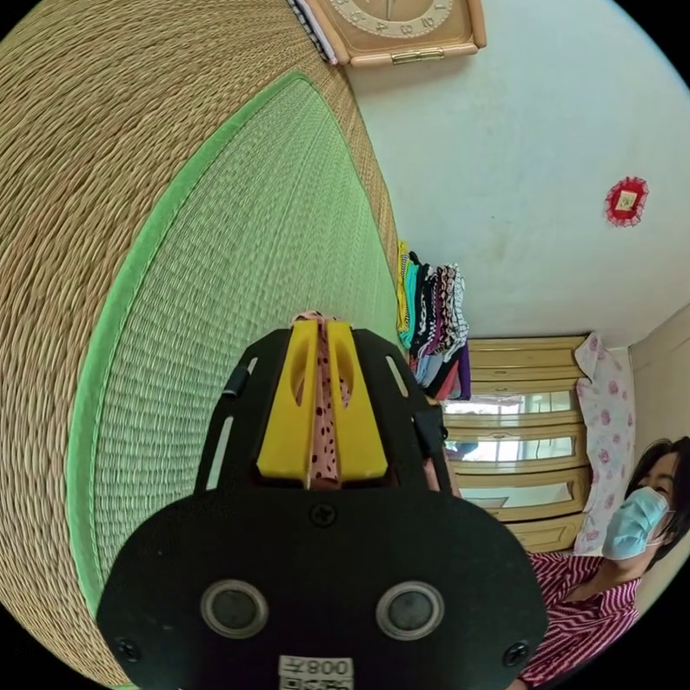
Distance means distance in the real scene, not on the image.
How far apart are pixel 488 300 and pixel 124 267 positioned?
1.752 meters

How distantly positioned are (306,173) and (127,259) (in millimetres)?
257

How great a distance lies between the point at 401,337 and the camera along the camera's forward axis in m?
1.099

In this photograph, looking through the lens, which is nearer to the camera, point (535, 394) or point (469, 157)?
point (469, 157)

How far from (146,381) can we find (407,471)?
13.1 cm

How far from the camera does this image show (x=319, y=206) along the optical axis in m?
0.301

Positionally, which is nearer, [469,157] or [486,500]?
[469,157]

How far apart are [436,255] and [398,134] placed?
0.661 meters

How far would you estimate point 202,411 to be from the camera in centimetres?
14.0

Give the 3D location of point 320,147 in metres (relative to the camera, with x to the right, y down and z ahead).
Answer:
(-0.032, -0.300, 0.294)

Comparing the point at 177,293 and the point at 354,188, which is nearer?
the point at 177,293

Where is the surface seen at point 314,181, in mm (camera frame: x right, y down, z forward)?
(-39, -222, 283)

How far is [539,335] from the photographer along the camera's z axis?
1844 millimetres

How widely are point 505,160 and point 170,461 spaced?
1.049 meters

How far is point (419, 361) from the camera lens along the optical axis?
152.6 cm

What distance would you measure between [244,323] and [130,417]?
10.8 cm

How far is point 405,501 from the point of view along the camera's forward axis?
0.171 feet

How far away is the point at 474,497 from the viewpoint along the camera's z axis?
63.74 inches

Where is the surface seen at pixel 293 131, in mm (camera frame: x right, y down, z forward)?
(-59, -264, 226)

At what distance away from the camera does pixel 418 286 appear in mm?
1014

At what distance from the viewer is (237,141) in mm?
144

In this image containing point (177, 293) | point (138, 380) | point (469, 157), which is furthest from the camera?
point (469, 157)

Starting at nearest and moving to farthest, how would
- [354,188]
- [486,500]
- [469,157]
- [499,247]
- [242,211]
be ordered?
[242,211]
[354,188]
[469,157]
[499,247]
[486,500]
